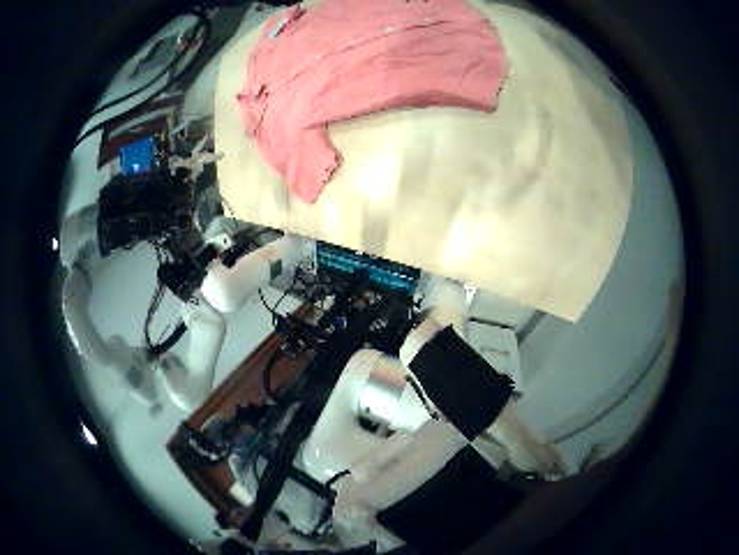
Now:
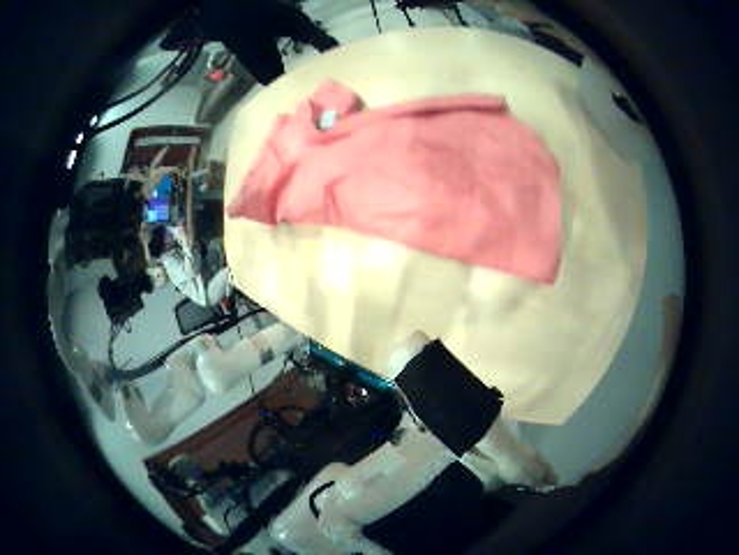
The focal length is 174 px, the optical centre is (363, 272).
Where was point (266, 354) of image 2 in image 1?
[275, 266]
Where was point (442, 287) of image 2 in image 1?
[451, 152]
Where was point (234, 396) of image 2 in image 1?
[246, 347]
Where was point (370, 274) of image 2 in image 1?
[381, 149]
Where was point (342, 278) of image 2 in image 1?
[352, 161]
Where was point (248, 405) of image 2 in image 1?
[260, 353]
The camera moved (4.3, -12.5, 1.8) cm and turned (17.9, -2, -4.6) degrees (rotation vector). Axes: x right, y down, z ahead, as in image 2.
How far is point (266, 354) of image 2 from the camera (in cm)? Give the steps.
Match in image 1: (275, 266)
Lens distortion: too large to triangulate
Estimated depth ≈ 41.2 cm
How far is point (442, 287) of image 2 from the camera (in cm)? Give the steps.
Match in image 1: (451, 152)
Lens distortion: too large to triangulate
Estimated depth ≈ 24.8 cm
